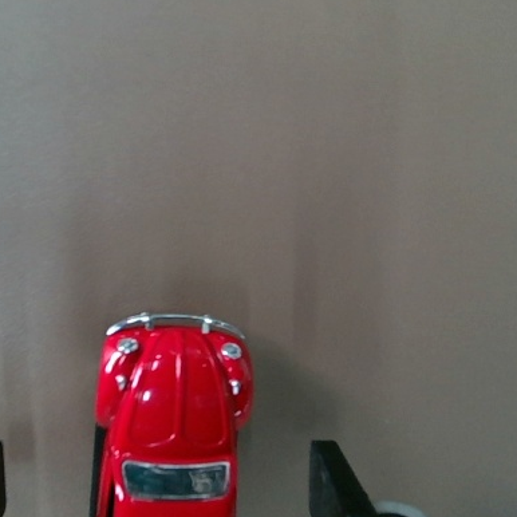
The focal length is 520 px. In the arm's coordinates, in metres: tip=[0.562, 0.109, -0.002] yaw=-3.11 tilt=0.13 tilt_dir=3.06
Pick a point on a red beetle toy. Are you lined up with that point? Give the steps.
Red beetle toy: pixel (166, 458)
Spot straight below the gripper: (157, 452)
Error right in the picture: about 0.001 m
Error up in the picture: about 0.016 m
Picture right, in the arm's axes = (cos(yaw), sin(yaw)) = (cos(-3.11), sin(-3.11)) = (-1.000, -0.032)
Picture up, in the arm's axes = (-sin(yaw), cos(yaw)) = (0.032, -1.000)
Move = error right * picture right + error up * picture up = 0.001 * (-1.000, -0.032) + 0.016 * (0.032, -1.000) = (0.000, -0.016) m
Goal = tip + move = (0.562, 0.109) + (0.000, -0.016) = (0.562, 0.093) m
Length of the move = sqrt(0.000^2 + (-0.016)^2) = 0.016 m
Lined up (within 0.02 m)? 0.016 < 0.02, so yes
